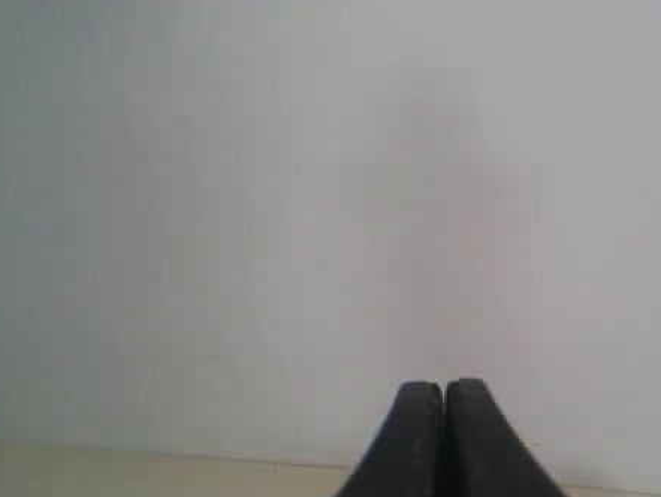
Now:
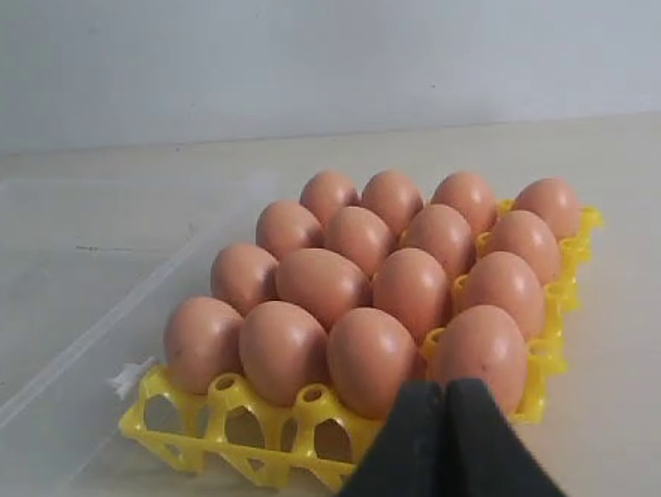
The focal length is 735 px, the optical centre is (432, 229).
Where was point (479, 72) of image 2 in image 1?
[593, 435]
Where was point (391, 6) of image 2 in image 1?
[507, 366]
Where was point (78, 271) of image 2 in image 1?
out of view
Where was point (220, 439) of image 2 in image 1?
out of view
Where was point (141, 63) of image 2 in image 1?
[258, 386]
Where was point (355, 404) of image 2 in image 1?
out of view
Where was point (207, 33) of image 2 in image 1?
[324, 368]
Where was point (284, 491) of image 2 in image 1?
out of view
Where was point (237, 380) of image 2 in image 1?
out of view
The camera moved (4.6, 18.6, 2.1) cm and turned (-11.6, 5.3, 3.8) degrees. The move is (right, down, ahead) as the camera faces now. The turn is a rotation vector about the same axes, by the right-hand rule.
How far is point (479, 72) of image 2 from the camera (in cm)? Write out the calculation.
In image 1: (593, 435)
Lens distortion: small
Without the rotation = (593, 435) rotated by (11.6, -5.3, -3.8) degrees = (526, 271)
Shift in y = 271 - 72 = 199 px
Pixels from centre = 271 - 229 = 42 px
Depth = (focal length * move down - pixels from centre * move ahead) / shift = (735 * 18.6 - 42 * 2.1) / 199 = (13671 - 88.2) / 199 = 13582.8 / 199 = 68.3 cm
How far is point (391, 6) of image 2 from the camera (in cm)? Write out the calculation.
In image 1: (507, 366)
Lens distortion: small
Without the rotation = (507, 366) rotated by (11.6, -5.3, -3.8) degrees = (442, 212)
Shift in y = 212 - 6 = 206 px
Pixels from centre = 212 - 229 = -17 px
Depth = (focal length * move down - pixels from centre * move ahead) / shift = (735 * 18.6 - (-17) * 2.1) / 206 = (13671 - (-35.7)) / 206 = 13706.7 / 206 = 66.5 cm
